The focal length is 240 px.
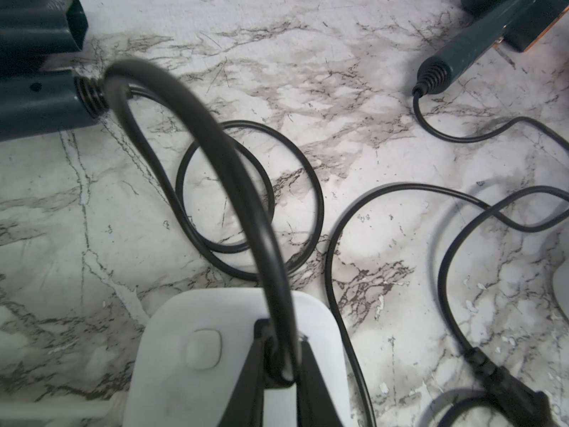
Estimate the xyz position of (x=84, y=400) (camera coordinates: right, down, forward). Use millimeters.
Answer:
(-99, 86, 112)

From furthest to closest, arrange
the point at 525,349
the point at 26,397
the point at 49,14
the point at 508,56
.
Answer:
1. the point at 508,56
2. the point at 525,349
3. the point at 49,14
4. the point at 26,397

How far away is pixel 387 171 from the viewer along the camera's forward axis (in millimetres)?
201

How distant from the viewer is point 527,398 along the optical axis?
13.8 centimetres

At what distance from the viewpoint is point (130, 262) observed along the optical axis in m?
0.138

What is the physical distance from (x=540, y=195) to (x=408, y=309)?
0.176m

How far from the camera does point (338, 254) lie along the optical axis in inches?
6.52

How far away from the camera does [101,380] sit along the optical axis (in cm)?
11.6

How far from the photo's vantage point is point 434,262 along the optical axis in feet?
0.583

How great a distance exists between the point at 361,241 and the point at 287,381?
0.118 metres

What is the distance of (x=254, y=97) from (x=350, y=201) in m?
0.114

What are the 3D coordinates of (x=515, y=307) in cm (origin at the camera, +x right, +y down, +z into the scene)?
(16.5, 6.3, 17.7)

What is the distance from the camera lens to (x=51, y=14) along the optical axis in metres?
0.139

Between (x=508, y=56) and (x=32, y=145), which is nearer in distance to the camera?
(x=32, y=145)

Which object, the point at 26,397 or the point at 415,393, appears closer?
the point at 26,397

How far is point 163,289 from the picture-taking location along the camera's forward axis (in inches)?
5.36

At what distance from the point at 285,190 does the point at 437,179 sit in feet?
0.434

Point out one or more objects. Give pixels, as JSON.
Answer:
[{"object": "white power strip", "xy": [181, 333]}, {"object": "plug", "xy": [277, 364]}]
